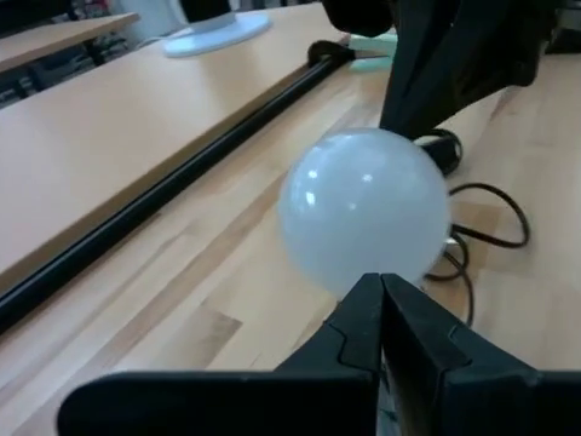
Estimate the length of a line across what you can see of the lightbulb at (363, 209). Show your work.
Physical span ≈ 5.1 cm
Edges: (280, 225), (447, 194)
Span in pixels = √((447 − 280)² + (225 − 194)²) = 170 px
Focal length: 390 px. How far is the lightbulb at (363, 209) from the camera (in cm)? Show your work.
Distance from the camera = focal length × physical span / span in pixels = 390 × 5.1 / 170 = 11.7 cm
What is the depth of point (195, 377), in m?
0.034
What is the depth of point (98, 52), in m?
2.412
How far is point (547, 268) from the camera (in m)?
0.264
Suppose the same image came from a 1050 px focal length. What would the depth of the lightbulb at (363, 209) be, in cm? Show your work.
Distance from the camera = focal length × physical span / span in pixels = 1050 × 5.1 / 170 = 31.5 cm
